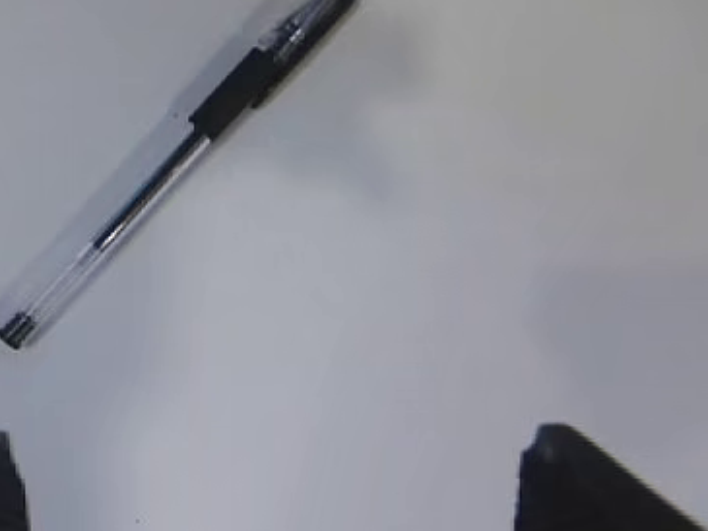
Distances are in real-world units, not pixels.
The direct distance between the spot at pixel (117, 518) and the spot at pixel (613, 210) works out to 180 mm.
The z-distance from the camera to the spot at pixel (74, 43) is 273 mm.
The photo places the spot at pixel (416, 351) at a depth of 296 mm.
In camera coordinates, the spot at pixel (613, 210) has a depth of 308 mm.
The photo places the spot at pixel (28, 402) at a depth of 272 mm.
The spot at pixel (249, 218) is at a depth of 285 mm.
